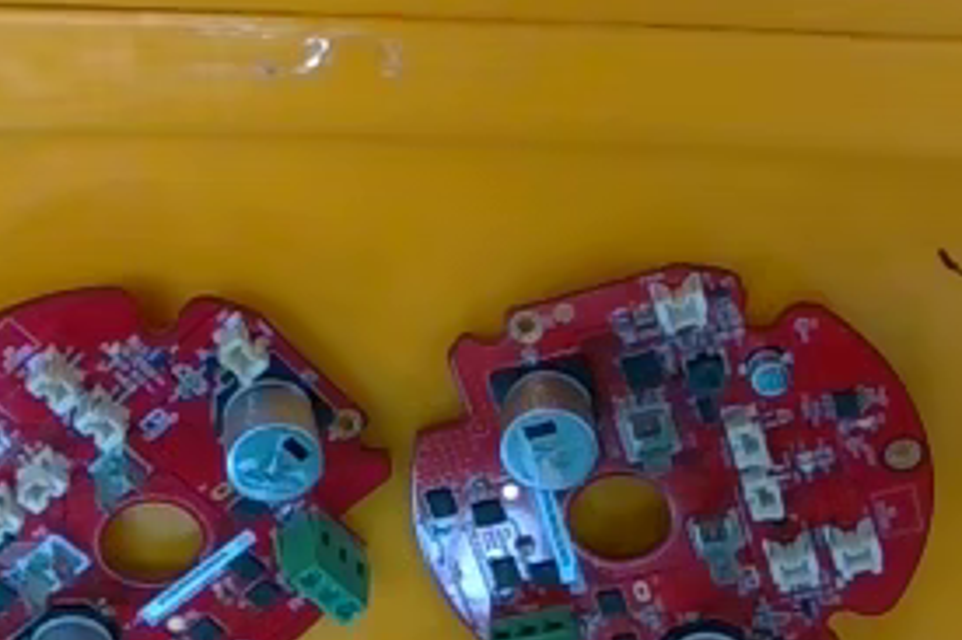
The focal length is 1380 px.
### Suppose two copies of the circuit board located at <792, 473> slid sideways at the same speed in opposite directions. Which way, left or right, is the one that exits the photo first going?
right

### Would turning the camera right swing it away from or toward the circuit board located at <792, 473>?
toward

